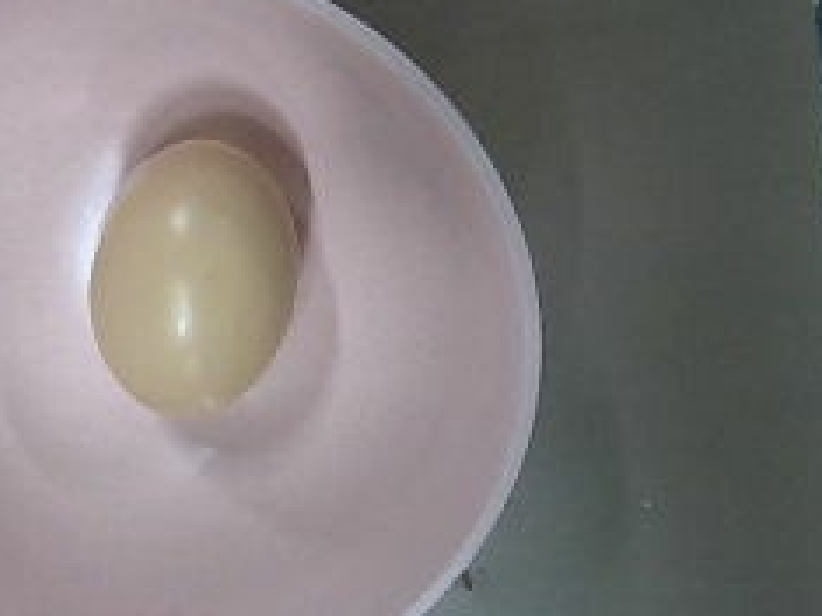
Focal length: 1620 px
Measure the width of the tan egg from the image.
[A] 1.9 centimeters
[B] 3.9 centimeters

B

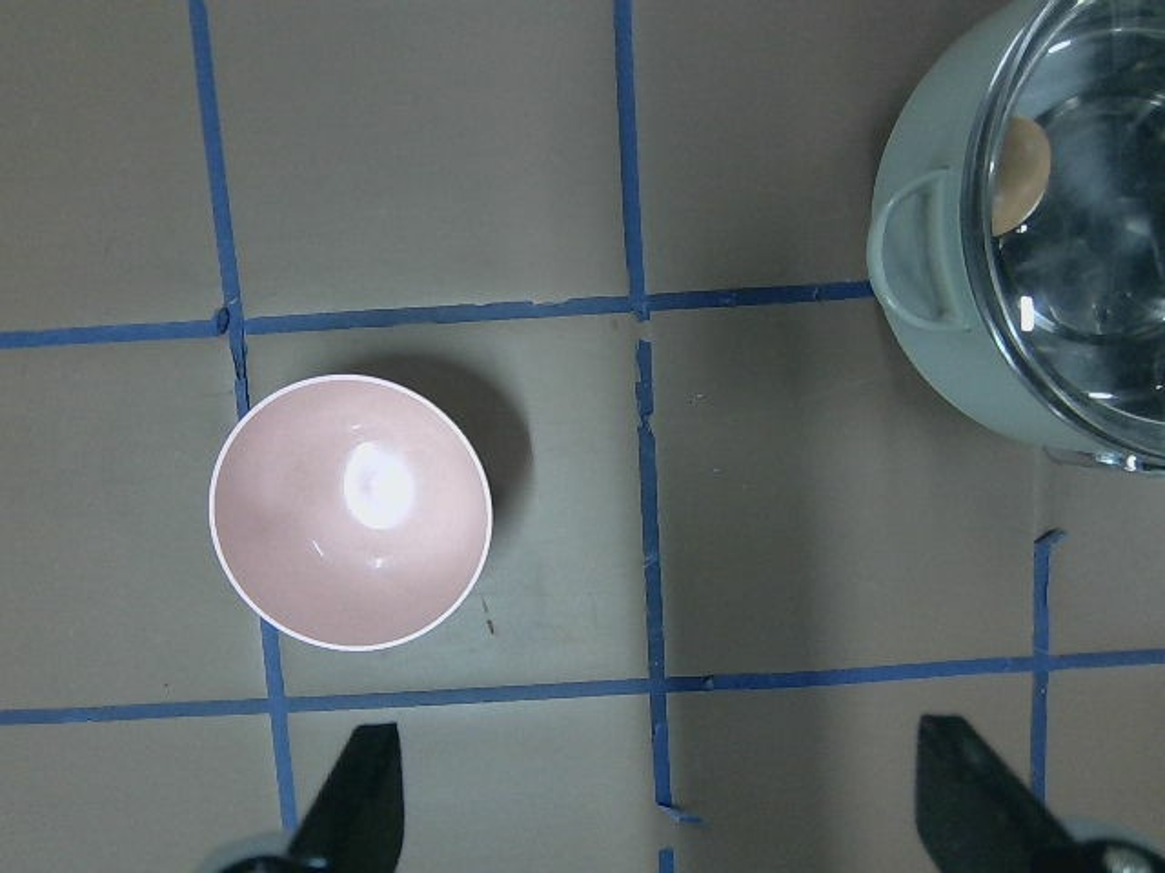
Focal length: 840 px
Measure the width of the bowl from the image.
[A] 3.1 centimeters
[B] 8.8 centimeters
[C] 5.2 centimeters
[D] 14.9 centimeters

D

